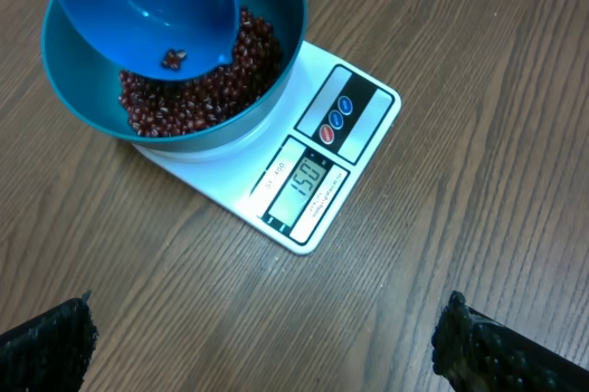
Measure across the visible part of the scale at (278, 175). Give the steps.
True size ≈ 15.1 cm
Opposite edges: (221, 204), (317, 48)
Apparent size = √((317 − 221)² + (204 − 48)²) = 183 px
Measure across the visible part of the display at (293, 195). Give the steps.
True size ≈ 5.0 cm
Opposite edges: (279, 219), (314, 163)
Apparent size = √((314 − 279)² + (219 − 163)²) = 66 px
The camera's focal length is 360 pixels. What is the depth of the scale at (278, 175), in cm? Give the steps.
Depth = focal length × true size ÷ apparent size = 360 × 15.1 ÷ 183 = 29.7 cm
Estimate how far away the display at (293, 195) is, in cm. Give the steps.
Depth = focal length × true size ÷ apparent size = 360 × 5.0 ÷ 66 = 27.3 cm
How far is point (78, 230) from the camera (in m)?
0.30
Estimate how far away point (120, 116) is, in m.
0.26
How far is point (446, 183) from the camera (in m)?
0.28
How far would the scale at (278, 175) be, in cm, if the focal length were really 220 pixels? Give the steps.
Depth = focal length × true size ÷ apparent size = 220 × 15.1 ÷ 183 = 18.2 cm
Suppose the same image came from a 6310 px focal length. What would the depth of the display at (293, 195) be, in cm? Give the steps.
Depth = focal length × true size ÷ apparent size = 6310 × 5.0 ÷ 66 = 478.0 cm
